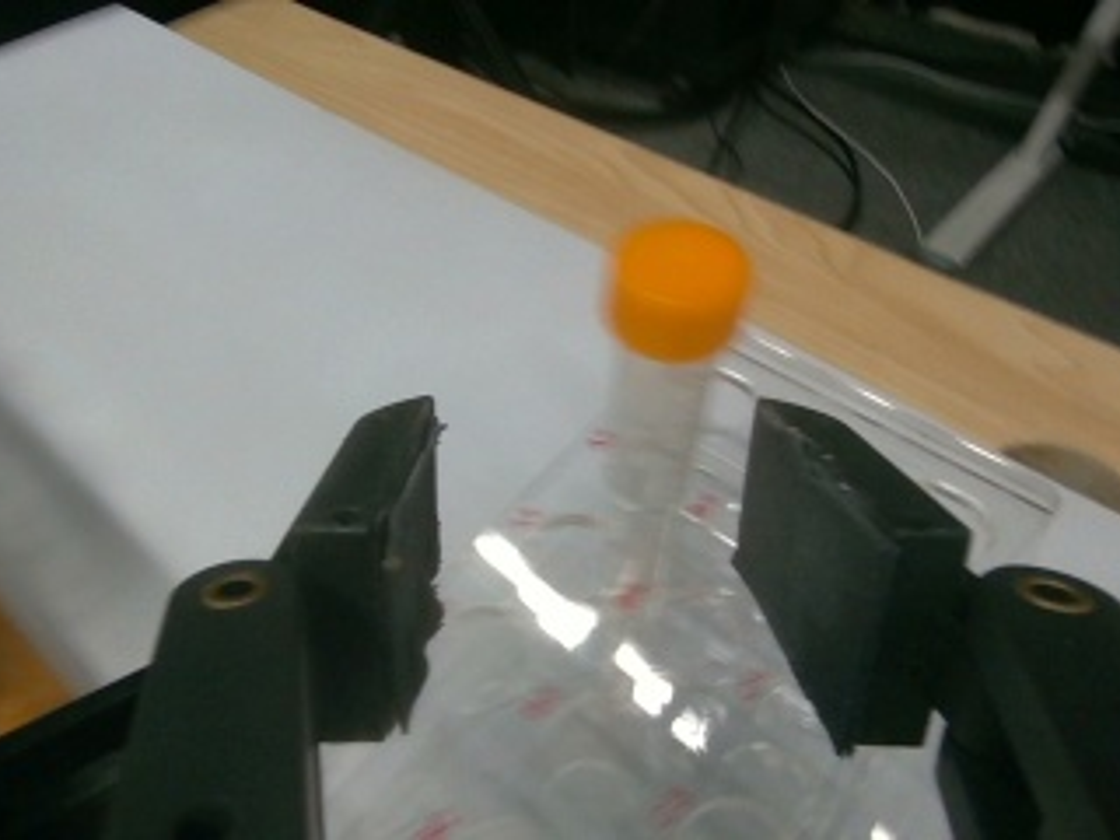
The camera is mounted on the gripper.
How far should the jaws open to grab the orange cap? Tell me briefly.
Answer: Measured across, the orange cap comes to 0.019 metres.
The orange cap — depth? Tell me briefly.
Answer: The z-distance from the camera to the orange cap is 0.107 metres.
